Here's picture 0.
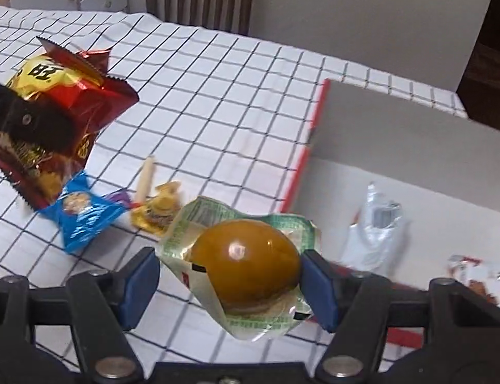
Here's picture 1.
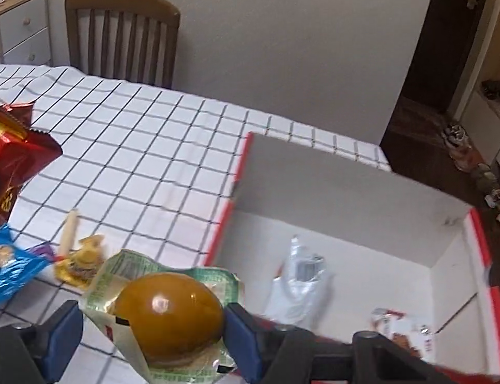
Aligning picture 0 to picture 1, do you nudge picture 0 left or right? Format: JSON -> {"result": "left"}
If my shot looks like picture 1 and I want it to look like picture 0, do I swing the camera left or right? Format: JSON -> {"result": "left"}
